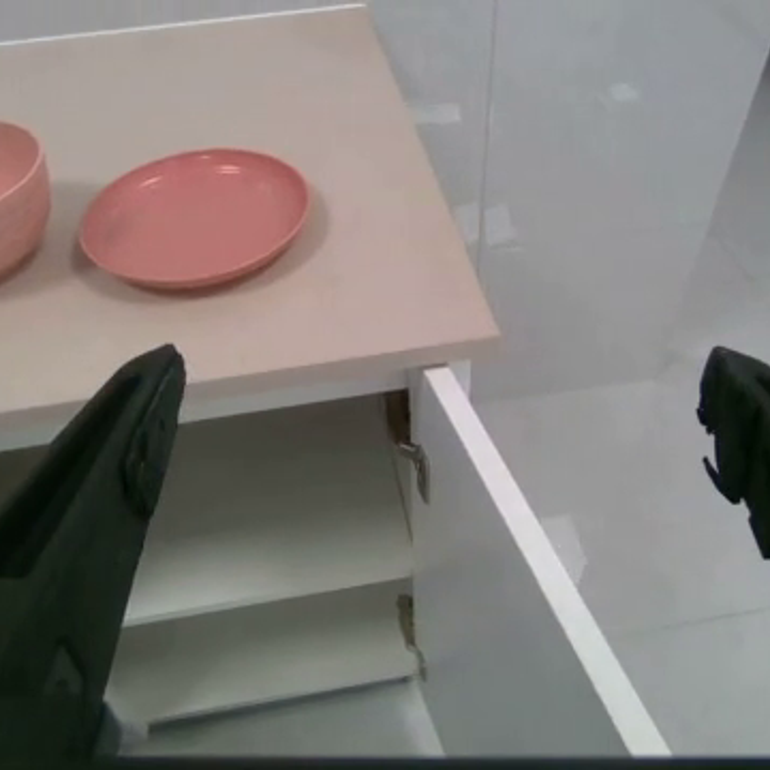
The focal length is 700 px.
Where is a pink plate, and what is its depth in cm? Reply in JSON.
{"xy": [197, 217], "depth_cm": 54.5}
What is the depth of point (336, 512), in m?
0.77
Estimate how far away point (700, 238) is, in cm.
124.9
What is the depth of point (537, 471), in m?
1.28
